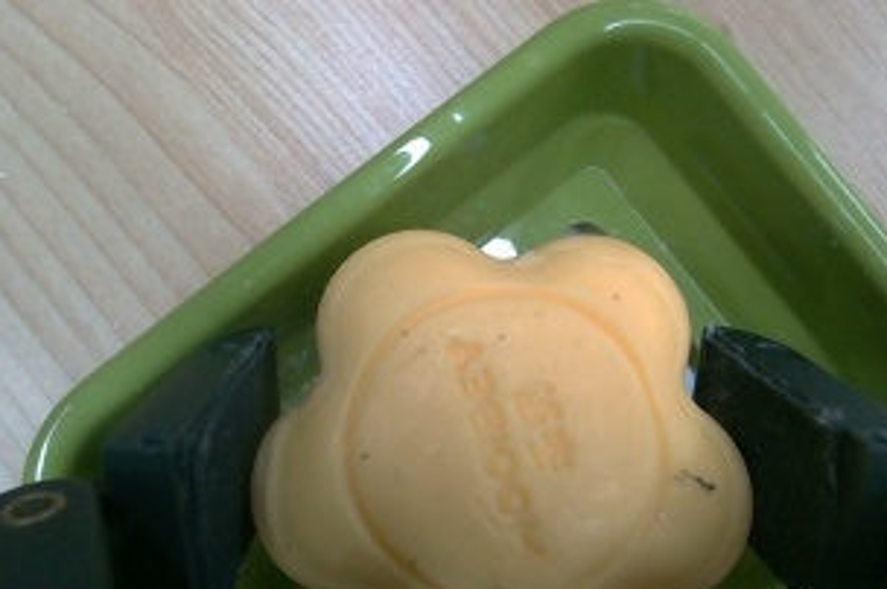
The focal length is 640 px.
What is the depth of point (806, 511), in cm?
7.0
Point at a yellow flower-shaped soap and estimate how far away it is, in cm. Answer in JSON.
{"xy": [500, 479], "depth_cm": 6.5}
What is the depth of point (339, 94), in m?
0.134
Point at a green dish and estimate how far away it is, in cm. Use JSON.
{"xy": [622, 132], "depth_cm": 11.4}
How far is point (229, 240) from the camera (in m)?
0.131
